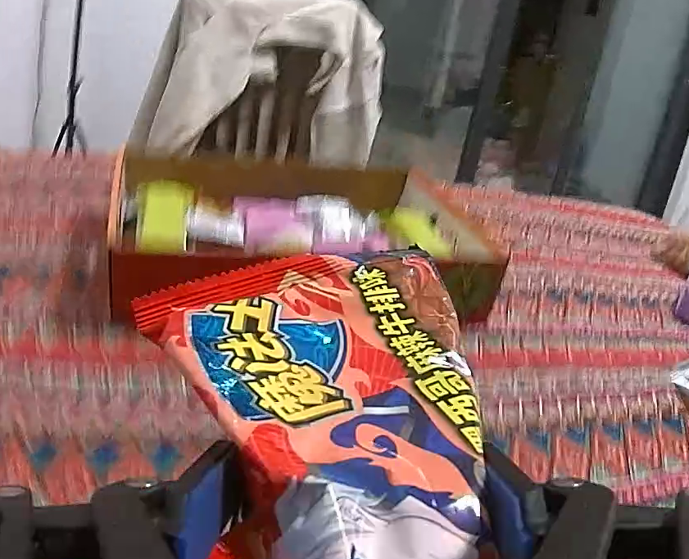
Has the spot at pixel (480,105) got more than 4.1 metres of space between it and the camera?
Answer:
No
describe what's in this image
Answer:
A gripper holds a red snack bag with yellow Chinese lettering over a patterned red cloth, with an open box of colorful items and a chair draped with a light garment behind it.
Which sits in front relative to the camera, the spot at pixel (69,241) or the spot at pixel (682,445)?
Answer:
spot at pixel (682,445)
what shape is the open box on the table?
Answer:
It's rectangular.
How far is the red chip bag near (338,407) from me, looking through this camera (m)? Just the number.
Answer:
0.131
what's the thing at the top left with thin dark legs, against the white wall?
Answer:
It's a black stand that looks like a tripod.
